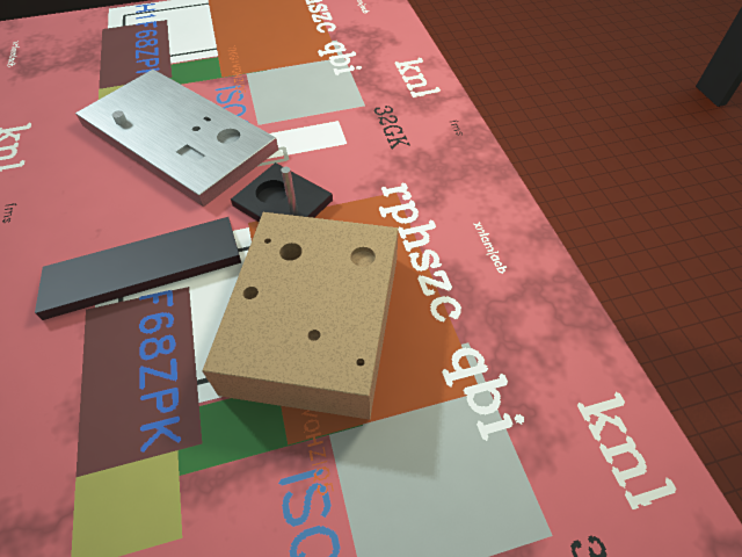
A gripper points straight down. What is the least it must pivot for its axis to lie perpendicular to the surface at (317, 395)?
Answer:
90°
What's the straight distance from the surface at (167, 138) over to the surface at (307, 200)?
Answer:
6in
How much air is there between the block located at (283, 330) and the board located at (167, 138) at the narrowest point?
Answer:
3in
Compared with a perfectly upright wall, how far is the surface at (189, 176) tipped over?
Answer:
90°
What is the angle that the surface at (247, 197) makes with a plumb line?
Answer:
90°
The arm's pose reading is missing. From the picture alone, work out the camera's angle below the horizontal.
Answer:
55°
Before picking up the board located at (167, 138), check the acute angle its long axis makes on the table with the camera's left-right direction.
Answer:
38°
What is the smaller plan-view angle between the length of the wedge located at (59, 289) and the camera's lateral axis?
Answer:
21°
